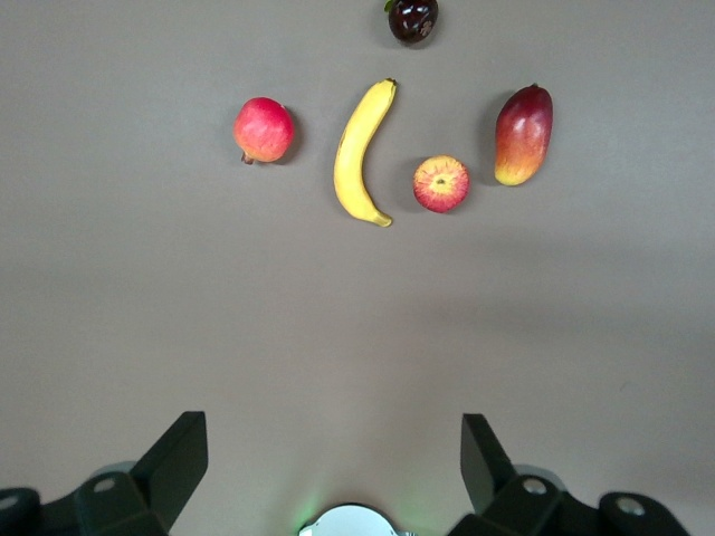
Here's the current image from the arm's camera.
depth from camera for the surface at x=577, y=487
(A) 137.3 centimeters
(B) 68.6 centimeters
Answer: B
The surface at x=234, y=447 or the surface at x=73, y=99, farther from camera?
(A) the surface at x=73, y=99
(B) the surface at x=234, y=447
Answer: B
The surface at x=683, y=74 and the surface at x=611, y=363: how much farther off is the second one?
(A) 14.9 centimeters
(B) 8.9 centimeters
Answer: B
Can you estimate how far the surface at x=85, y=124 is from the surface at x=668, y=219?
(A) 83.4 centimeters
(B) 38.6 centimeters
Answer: A
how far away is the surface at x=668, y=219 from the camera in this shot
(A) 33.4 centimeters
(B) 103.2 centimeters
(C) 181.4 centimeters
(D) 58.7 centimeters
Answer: D
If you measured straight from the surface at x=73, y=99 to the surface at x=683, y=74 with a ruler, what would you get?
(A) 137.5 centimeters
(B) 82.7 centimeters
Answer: B
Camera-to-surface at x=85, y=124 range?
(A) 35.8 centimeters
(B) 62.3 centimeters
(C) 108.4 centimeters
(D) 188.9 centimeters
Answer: B
